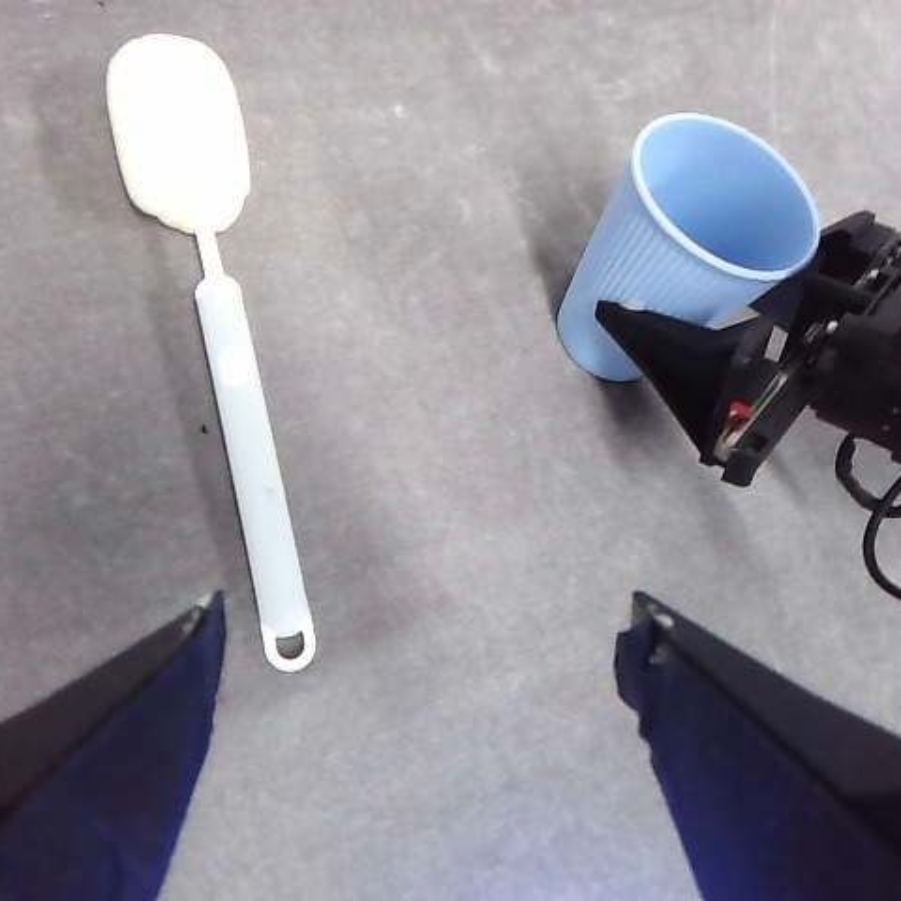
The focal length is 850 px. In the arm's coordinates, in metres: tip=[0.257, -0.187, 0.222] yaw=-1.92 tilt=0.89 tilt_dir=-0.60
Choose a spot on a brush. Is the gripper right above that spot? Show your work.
Brush: at (246, 442)
Spot straight below the gripper: (259, 811)
Offset right in the image ≈ -0.019 m
Offset up in the image ≈ 0.135 m
Image right, in the arm's axes = (cos(yaw), sin(yaw)) = (cos(-1.92), sin(-1.92)) = (-0.342, -0.940)
Image up, in the arm's axes = (-sin(yaw), cos(yaw)) = (0.940, -0.342)
Move = offset right × image right + offset up × image up = -0.019 × (-0.342, -0.940) + 0.135 × (0.940, -0.342) = (0.133, -0.028) m
Target = tip + move = (0.257, -0.187) + (0.133, -0.028) = (0.390, -0.215) m
Length of the move = √(0.133² + (-0.028)²) = 0.136 m
Lined up (within 0.02 m)? 0.136 ≥ 0.02, so no
